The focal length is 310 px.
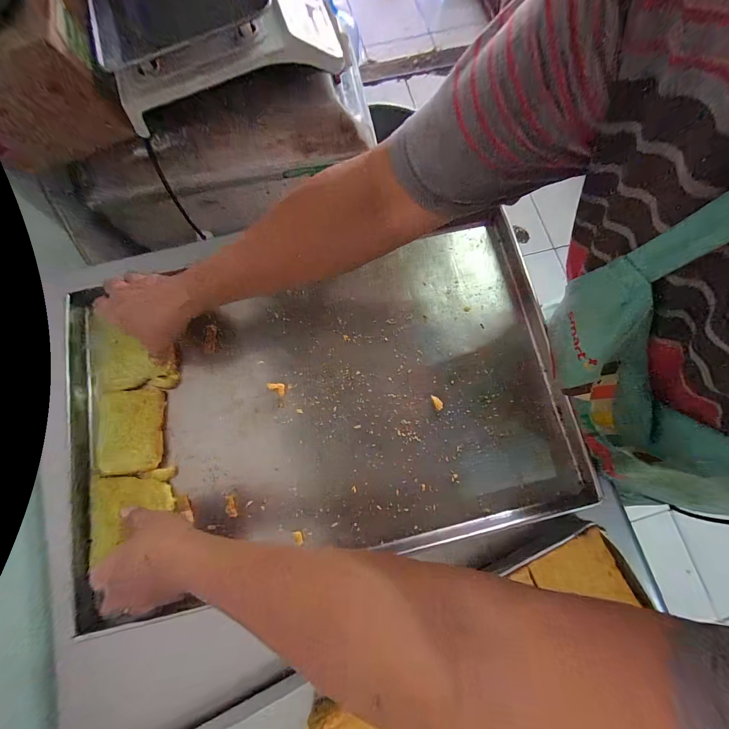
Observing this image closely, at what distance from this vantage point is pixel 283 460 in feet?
1.271

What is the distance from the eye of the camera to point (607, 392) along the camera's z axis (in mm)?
246

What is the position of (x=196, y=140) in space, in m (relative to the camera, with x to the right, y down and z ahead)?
(-0.286, -0.381, 0.524)

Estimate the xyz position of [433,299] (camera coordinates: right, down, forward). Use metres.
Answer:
(0.097, -0.091, 0.435)

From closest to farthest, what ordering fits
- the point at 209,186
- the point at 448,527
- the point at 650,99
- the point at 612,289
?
the point at 650,99 < the point at 612,289 < the point at 448,527 < the point at 209,186

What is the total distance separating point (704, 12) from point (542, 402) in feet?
1.168

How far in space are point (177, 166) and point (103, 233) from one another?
0.794ft

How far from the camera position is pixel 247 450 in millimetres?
392

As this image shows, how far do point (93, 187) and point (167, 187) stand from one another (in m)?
0.128

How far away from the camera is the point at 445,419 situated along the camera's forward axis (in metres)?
0.402

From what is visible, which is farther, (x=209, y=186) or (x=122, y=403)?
(x=209, y=186)

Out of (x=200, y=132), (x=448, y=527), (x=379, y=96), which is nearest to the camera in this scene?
(x=448, y=527)

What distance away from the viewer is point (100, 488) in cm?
37.2

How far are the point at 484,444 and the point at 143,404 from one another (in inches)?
17.27

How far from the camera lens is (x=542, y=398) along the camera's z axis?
1.335ft

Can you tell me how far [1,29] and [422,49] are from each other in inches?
81.47

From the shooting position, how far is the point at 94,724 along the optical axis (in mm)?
337

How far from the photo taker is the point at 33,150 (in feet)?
1.683

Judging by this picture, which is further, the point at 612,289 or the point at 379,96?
the point at 379,96

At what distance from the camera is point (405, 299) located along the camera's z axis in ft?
1.418

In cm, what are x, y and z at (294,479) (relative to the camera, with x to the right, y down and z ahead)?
(-8.8, 14.3, 38.3)

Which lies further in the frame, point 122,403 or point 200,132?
point 200,132

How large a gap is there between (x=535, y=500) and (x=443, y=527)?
121 mm
